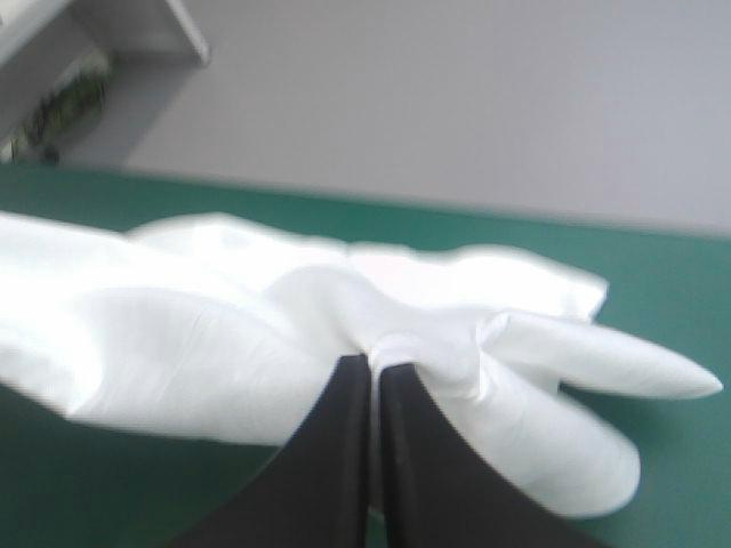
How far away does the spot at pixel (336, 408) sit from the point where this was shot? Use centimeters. 9.4 cm.
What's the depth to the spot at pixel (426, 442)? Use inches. It's roughly 3.3 in from the lens.
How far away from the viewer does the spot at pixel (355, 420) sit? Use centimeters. Approximately 9.1 cm.
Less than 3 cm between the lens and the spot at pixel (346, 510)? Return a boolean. false
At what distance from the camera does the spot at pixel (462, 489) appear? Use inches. It's roughly 2.8 in from the lens.
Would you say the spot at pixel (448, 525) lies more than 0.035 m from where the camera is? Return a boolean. true
